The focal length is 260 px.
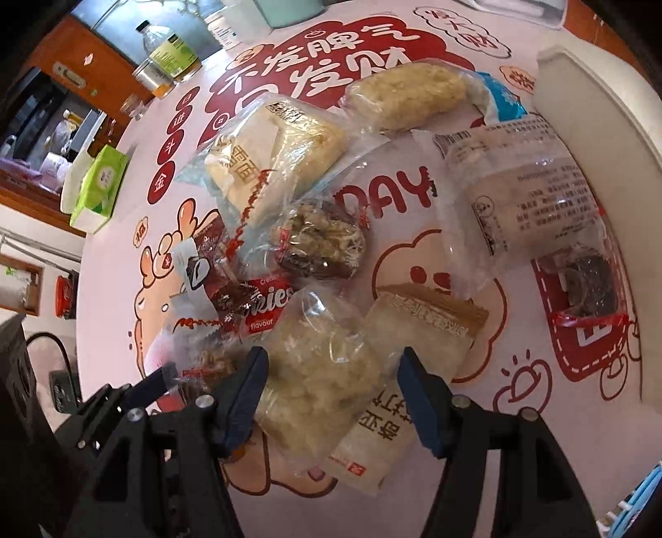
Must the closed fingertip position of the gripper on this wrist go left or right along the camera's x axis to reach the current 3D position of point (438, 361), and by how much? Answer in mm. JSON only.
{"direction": "right", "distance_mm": 53}

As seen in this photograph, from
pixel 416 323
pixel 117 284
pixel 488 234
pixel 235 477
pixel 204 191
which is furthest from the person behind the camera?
pixel 117 284

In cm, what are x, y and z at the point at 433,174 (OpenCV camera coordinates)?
(6.0, -6.5, 13.0)

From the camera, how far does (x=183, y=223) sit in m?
0.205

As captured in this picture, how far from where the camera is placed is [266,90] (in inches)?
8.55

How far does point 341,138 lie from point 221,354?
0.158m

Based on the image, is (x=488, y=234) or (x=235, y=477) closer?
(x=488, y=234)

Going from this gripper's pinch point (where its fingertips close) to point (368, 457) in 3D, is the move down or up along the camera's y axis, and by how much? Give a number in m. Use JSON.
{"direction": "down", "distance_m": 0.057}

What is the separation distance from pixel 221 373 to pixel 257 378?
0.041m

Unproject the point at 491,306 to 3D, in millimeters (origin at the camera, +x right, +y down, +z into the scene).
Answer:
(90, 12, 122)

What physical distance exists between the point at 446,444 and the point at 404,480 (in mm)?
89

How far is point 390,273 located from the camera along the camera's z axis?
0.143 m

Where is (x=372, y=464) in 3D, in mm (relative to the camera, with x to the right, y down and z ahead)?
(22, 99, 112)

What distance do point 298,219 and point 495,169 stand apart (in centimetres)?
10.5

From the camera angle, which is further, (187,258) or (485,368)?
(187,258)

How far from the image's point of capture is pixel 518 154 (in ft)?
0.297

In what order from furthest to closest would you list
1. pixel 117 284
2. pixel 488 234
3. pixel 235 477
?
pixel 117 284
pixel 235 477
pixel 488 234

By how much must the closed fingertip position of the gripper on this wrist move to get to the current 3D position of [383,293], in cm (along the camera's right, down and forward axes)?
(2.8, -3.2, 1.0)

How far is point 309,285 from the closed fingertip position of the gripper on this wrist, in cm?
3.9

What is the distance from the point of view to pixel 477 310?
0.381 feet

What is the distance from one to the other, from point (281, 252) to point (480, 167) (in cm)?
11.1

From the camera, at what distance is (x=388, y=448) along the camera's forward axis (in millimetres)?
112

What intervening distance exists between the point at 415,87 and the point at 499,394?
0.203 meters

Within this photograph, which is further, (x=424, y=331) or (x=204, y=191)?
(x=204, y=191)

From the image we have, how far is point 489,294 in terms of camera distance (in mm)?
124

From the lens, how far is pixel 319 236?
0.415 feet

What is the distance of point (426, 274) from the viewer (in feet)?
0.448
